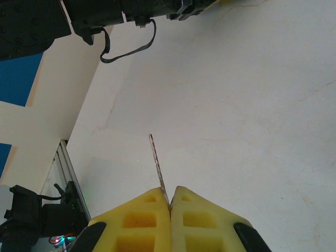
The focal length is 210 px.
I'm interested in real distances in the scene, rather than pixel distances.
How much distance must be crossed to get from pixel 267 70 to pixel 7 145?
69.5cm

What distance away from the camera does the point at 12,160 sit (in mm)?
616

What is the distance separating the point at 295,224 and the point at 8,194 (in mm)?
423

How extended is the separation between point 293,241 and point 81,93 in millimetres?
642

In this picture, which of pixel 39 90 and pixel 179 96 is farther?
pixel 39 90

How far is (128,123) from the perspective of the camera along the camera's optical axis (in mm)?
380

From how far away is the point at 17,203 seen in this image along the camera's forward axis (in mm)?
353

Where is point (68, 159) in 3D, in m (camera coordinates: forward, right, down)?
(0.584, -0.280, 0.095)

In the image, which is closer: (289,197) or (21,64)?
(289,197)

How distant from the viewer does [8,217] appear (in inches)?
13.00

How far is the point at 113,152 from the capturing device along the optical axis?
396 mm

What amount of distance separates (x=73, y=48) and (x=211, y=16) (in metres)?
0.458

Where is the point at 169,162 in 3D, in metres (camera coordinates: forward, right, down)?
(0.273, 0.004, 0.048)

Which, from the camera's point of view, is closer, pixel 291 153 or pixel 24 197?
pixel 291 153

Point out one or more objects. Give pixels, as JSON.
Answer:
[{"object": "key", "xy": [156, 162]}]

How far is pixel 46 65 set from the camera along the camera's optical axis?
570mm

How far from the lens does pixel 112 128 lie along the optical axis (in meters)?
0.427

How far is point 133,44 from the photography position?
44.5 centimetres
